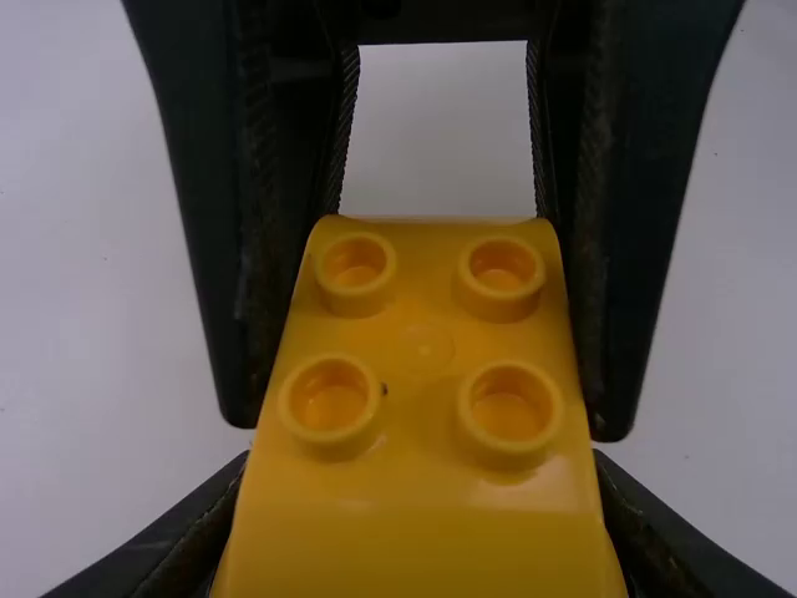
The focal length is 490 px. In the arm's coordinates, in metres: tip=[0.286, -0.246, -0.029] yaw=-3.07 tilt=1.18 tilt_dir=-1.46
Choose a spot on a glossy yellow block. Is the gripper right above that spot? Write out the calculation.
Glossy yellow block: at (417, 479)
Spot straight below the gripper: (411, 480)
Gap right in the picture: about 0.005 m
Gap up in the picture: about -0.015 m
Picture right, in the arm's axes = (cos(yaw), sin(yaw)) = (cos(-3.07), sin(-3.07)) = (-0.997, -0.072)
Picture up, in the arm's axes = (-sin(yaw), cos(yaw)) = (0.072, -0.997)
Move = gap right * picture right + gap up * picture up = 0.005 * (-0.997, -0.072) + (-0.015) * (0.072, -0.997) = (-0.006, 0.015) m
Goal = tip + move = (0.286, -0.246) + (-0.006, 0.015) = (0.280, -0.231) m
Distance to move = sqrt((-0.006)^2 + 0.015^2) = 0.016 m
Lined up (within 0.02 m)? 0.016 < 0.02, so yes
